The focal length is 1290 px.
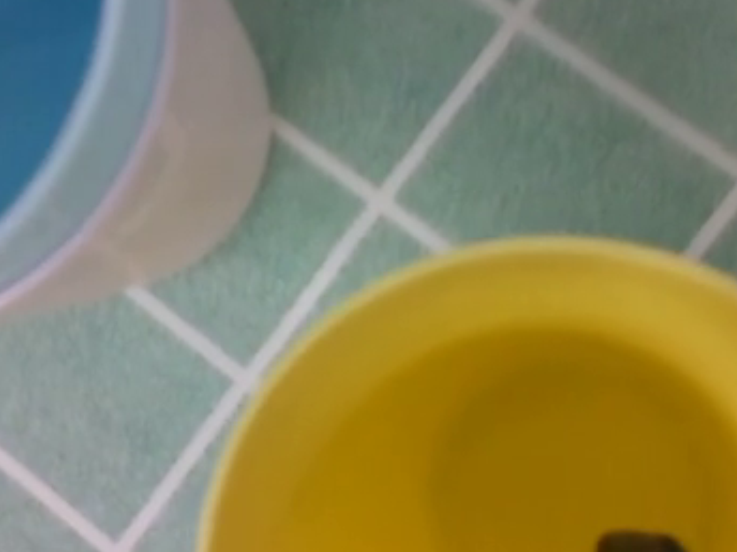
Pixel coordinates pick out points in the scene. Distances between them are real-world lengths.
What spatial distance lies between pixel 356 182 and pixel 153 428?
59 mm

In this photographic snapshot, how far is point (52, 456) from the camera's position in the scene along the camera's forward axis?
9.43 inches

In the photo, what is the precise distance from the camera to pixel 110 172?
0.488 ft

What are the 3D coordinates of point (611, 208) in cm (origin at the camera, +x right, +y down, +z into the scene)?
(4.2, -1.2, 22.6)

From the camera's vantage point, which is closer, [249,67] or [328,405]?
[328,405]

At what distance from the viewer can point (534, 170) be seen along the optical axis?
0.228 m

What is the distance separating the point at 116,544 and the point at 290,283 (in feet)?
0.189

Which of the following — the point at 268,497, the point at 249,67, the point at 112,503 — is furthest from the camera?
the point at 112,503

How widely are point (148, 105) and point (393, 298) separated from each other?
37mm

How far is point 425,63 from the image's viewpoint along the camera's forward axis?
0.232 m

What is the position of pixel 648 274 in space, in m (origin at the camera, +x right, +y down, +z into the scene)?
(0.031, 0.000, 0.145)

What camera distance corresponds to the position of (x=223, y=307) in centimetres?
23.5

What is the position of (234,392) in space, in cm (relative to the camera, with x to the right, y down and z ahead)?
(-2.4, 2.1, 23.5)

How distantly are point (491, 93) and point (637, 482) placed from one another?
7.2 cm

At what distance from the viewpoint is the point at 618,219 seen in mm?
226

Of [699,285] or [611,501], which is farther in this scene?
[611,501]

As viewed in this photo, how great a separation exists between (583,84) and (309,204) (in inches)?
2.09

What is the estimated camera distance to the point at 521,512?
0.221 m

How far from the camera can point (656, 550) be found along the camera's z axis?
10.8cm

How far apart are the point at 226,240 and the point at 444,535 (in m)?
0.066

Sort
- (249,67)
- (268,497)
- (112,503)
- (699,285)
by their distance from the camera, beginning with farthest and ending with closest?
(112,503) → (249,67) → (268,497) → (699,285)

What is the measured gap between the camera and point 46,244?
0.148 metres

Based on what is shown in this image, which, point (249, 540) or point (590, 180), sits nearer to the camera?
point (249, 540)
